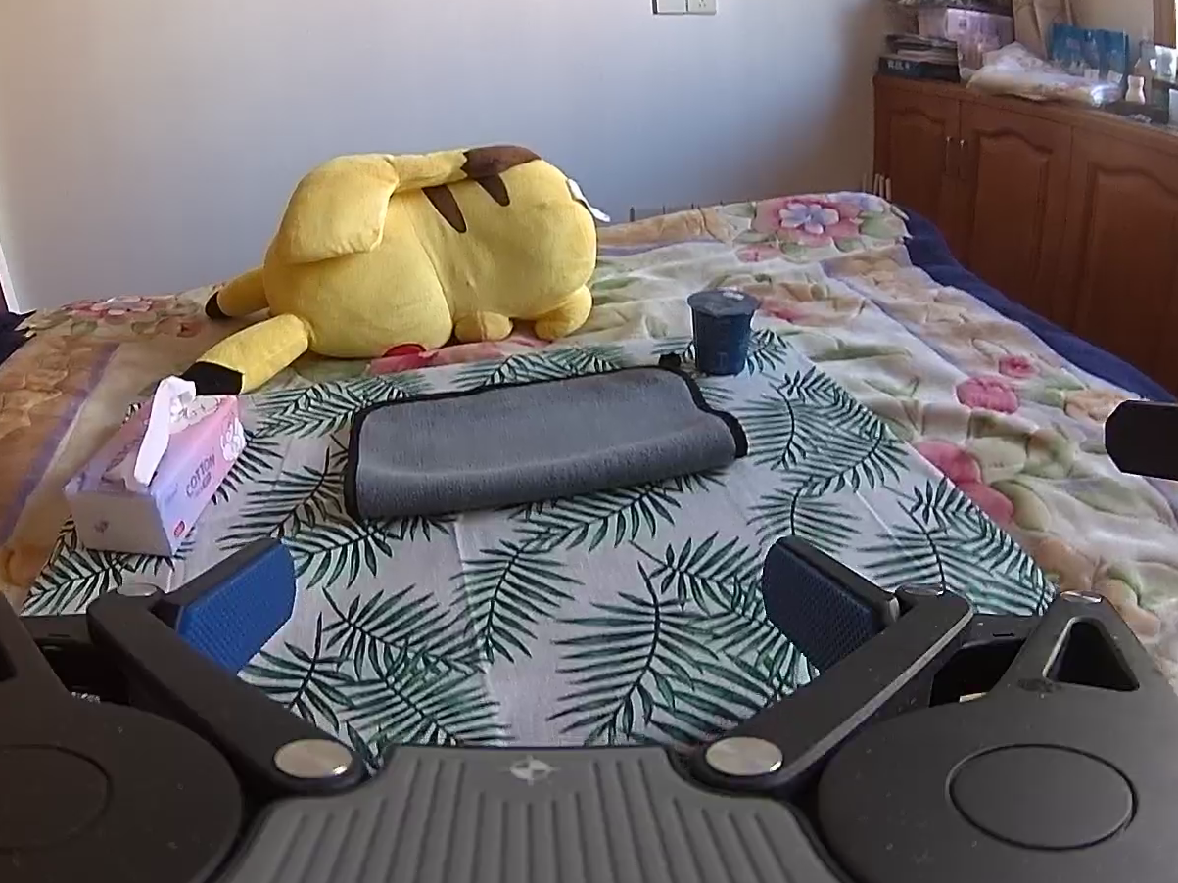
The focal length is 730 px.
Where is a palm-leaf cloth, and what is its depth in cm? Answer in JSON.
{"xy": [528, 580], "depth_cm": 43.8}
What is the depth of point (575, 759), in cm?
6.1
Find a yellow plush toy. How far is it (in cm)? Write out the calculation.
Location: (420, 276)
Edges: (367, 153), (401, 353)
Apparent size = sqrt((401 - 367)^2 + (353 - 153)^2) = 203 px
Actual size: about 23.2 cm
Distance = focal length * actual size / apparent size = 730 * 23.2 / 203 = 83.4 cm
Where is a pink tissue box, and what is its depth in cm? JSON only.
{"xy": [161, 472], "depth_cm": 46.7}
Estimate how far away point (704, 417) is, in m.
0.561
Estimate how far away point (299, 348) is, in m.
0.757
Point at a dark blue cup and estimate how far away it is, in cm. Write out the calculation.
Location: (721, 332)
Edges: (722, 290), (722, 376)
Apparent size = 376 - 290 = 86 px
Actual size: about 8.2 cm
Distance = focal length * actual size / apparent size = 730 * 8.2 / 86 = 69.6 cm
